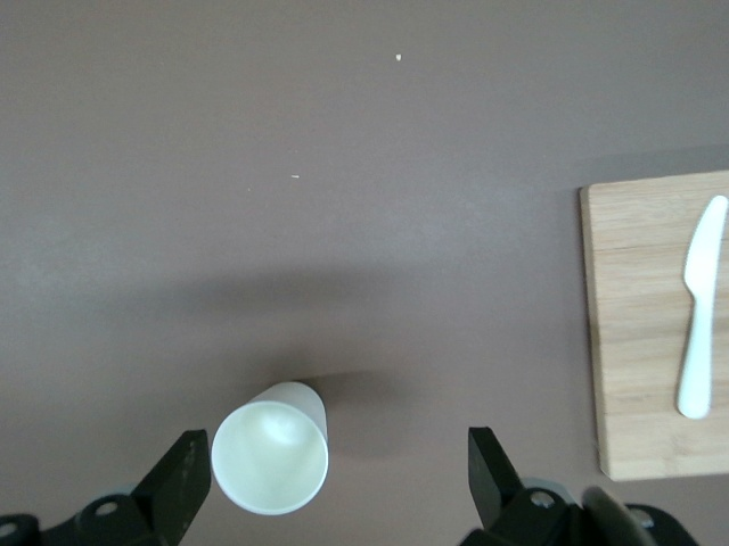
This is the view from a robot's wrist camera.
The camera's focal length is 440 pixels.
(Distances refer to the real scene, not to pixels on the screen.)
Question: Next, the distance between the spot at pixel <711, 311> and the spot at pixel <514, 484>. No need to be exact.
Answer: 32 centimeters

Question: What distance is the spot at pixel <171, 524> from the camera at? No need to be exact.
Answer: 12 centimeters

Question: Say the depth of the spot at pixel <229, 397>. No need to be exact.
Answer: 37 centimeters

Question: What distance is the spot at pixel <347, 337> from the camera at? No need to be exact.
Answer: 36 centimeters

